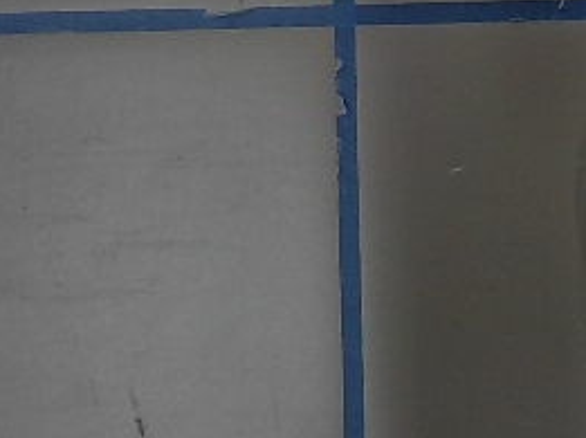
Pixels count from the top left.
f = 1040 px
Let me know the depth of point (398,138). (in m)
0.485 metres
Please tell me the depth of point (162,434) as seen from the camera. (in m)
0.518 metres
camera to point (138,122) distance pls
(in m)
0.491 metres
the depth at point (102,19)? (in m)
0.483 metres
